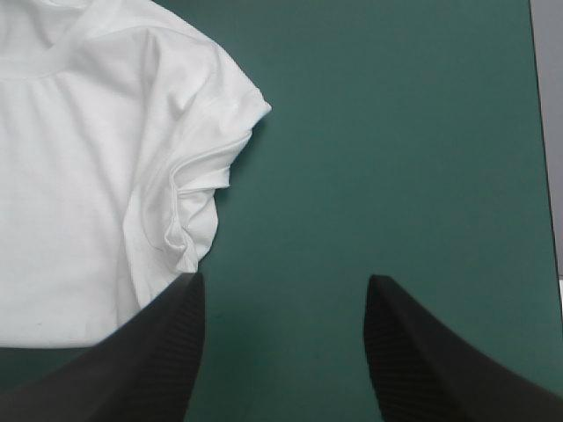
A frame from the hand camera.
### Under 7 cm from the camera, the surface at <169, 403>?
No

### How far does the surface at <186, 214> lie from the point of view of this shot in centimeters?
About 35.3 cm

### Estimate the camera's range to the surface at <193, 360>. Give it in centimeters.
About 11.1 cm

